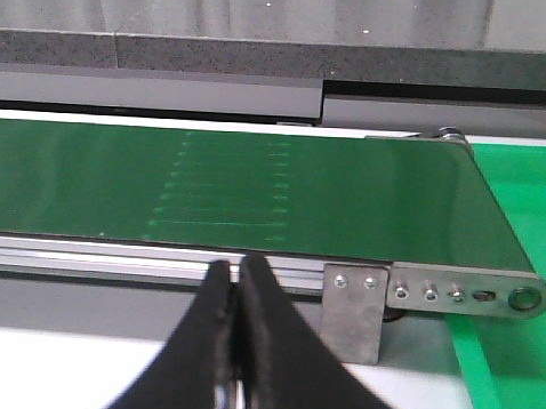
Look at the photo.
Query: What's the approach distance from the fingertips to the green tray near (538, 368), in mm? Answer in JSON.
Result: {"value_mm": 161}
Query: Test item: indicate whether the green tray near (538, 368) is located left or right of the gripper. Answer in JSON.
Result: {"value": "right"}
